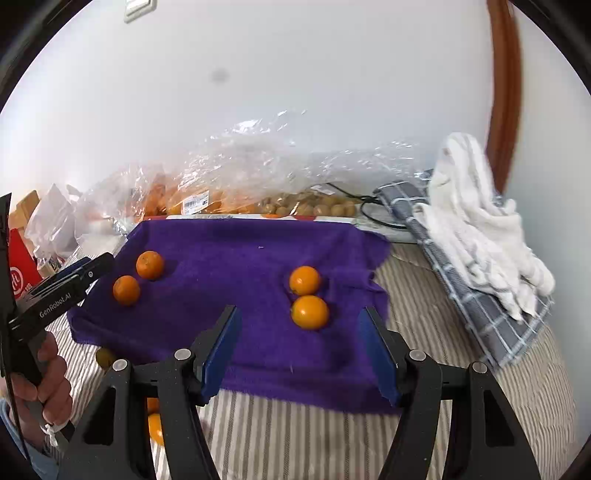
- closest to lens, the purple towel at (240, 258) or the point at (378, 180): The purple towel at (240, 258).
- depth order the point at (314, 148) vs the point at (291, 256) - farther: The point at (314, 148).
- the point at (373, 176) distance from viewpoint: 0.33 m.
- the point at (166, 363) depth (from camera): 0.07 m.
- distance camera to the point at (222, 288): 0.25 m.
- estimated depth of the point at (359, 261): 0.24 m.
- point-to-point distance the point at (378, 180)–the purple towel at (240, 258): 0.24 m.
